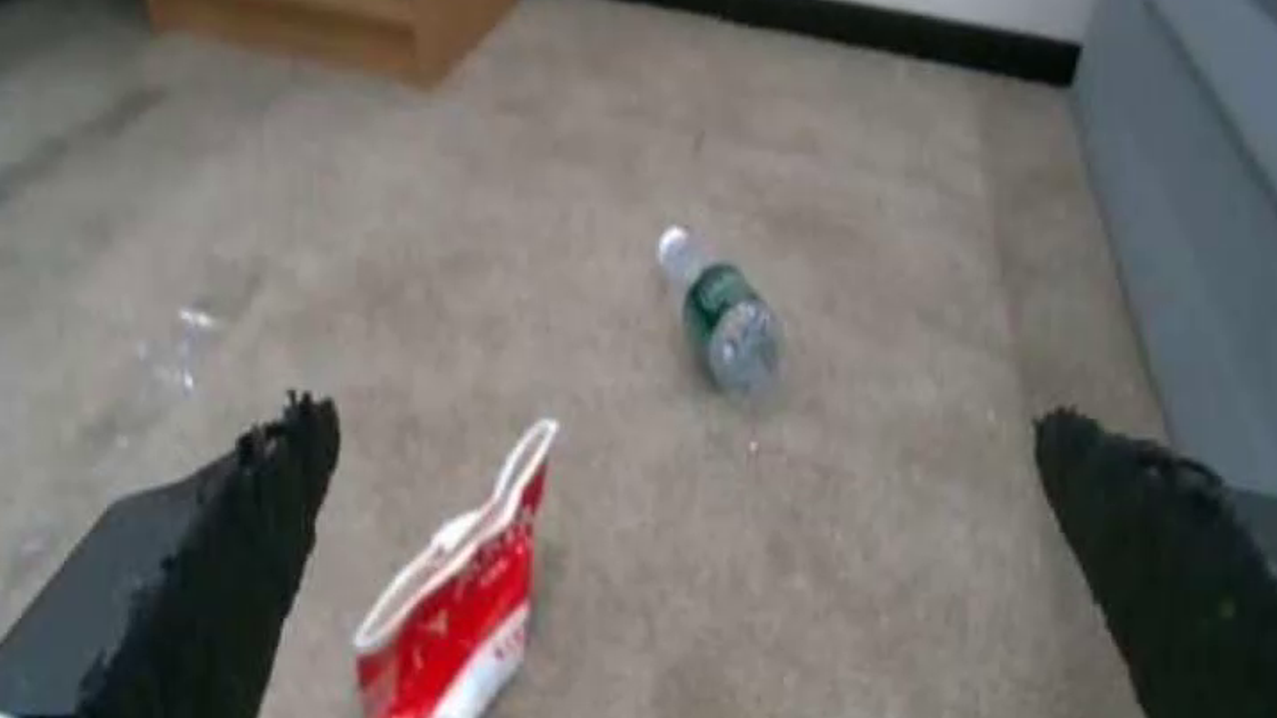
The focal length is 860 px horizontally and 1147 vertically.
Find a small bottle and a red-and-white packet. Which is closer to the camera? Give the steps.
Small bottle: pixel (729, 323), depth ≈ 66.8 cm
Red-and-white packet: pixel (439, 644), depth ≈ 48.9 cm
Comparison: 48.9 < 66.8
Closer to the camera: red-and-white packet
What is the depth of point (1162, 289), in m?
0.753
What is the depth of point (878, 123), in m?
1.112
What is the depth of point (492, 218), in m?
0.875
